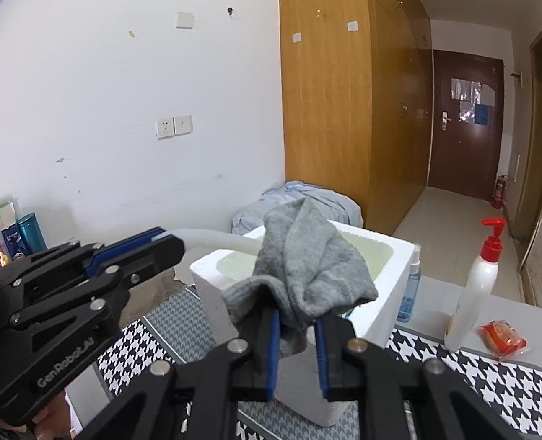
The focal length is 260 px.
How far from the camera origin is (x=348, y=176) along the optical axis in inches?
55.53

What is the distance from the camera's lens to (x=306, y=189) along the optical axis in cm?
155.9

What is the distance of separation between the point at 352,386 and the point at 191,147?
1217mm

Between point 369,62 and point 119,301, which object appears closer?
point 119,301

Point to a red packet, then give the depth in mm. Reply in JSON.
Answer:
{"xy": [503, 339], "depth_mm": 229}

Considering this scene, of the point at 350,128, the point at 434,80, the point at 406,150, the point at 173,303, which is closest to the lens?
the point at 173,303

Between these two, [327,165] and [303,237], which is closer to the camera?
[303,237]

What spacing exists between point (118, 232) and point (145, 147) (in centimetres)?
37.2

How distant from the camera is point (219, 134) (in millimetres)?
1239

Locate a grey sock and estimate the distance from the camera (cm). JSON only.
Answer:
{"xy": [308, 263], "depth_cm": 11.2}

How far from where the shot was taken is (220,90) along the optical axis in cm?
116.7

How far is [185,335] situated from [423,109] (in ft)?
9.732

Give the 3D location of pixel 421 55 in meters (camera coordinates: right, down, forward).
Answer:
(1.533, -1.790, 1.954)

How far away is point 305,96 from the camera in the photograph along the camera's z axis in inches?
54.98

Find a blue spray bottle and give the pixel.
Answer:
(408, 288)

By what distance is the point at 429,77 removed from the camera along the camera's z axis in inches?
94.47

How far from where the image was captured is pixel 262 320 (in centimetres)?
9.2

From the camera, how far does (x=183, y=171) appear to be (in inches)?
45.06

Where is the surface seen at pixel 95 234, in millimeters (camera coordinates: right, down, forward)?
(-725, 49, 875)

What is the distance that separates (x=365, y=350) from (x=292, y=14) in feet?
5.681
